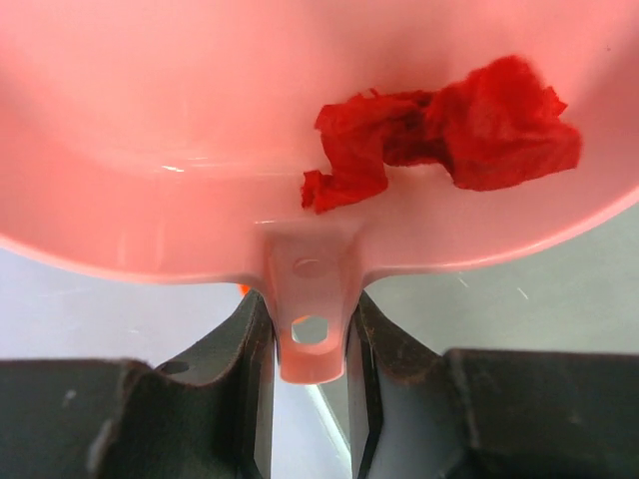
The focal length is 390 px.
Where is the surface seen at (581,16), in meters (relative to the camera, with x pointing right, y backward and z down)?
(0.053, -0.079, -0.046)

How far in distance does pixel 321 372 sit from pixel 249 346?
4.9cm

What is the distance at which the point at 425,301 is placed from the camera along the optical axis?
0.426 metres

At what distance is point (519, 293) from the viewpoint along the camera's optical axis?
374 mm

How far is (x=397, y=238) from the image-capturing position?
10.0cm

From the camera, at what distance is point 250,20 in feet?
0.271

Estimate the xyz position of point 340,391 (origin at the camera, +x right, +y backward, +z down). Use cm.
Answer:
(2.7, -51.8, 19.9)

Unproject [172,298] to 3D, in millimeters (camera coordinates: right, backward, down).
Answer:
(-190, -502, 73)

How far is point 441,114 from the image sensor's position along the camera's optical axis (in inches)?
3.62

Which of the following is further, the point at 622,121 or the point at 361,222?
the point at 361,222

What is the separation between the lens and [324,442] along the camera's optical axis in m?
0.572

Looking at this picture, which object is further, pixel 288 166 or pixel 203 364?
pixel 288 166

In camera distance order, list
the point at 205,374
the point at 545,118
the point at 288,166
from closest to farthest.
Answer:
the point at 205,374, the point at 545,118, the point at 288,166

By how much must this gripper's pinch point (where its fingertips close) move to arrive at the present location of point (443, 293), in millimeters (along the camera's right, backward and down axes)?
(134, -265, 37)

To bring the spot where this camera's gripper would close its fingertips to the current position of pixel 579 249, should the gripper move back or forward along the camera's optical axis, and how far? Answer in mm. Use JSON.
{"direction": "forward", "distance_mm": 190}

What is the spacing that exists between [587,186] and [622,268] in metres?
0.316

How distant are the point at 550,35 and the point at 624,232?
31.4cm

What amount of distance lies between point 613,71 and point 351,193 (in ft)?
0.197

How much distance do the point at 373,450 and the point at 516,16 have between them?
92 millimetres

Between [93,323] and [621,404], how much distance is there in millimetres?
479

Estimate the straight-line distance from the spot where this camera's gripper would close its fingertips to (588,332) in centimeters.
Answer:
32.4

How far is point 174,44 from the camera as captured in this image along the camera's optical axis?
0.085 m

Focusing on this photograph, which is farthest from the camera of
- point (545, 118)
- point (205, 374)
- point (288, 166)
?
point (288, 166)

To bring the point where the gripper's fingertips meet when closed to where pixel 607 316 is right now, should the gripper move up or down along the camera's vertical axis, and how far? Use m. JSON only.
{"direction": "down", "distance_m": 0.048}

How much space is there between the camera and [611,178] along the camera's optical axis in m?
0.078

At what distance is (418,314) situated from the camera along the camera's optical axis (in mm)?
434

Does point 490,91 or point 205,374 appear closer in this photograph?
point 205,374
